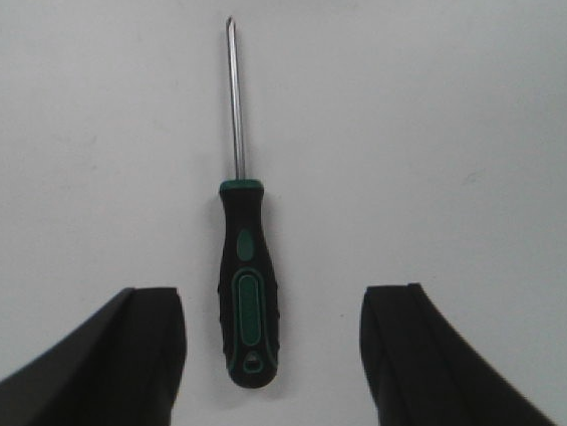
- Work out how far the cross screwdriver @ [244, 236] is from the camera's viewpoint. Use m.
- Approximately 0.286 meters.
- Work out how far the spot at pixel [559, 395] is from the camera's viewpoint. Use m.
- Approximately 0.310 meters.
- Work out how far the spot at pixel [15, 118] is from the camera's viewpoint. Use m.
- Approximately 0.295 meters.
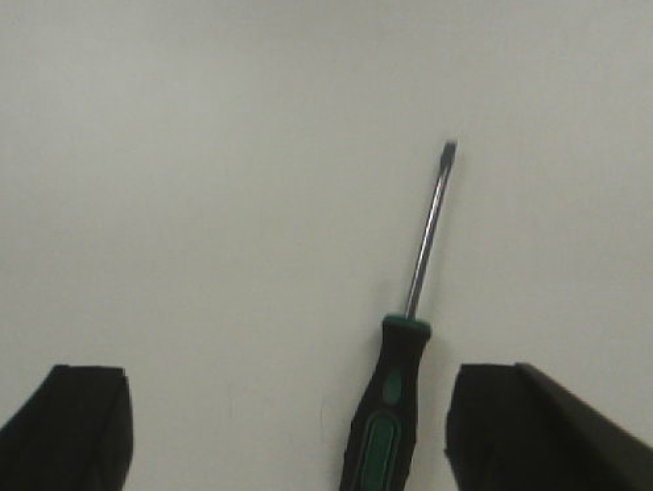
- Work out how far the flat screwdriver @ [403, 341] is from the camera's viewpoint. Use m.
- Approximately 0.328 meters.
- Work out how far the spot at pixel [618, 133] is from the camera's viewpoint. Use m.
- Approximately 0.359 meters.
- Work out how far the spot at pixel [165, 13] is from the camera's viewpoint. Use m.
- Approximately 0.422 meters.
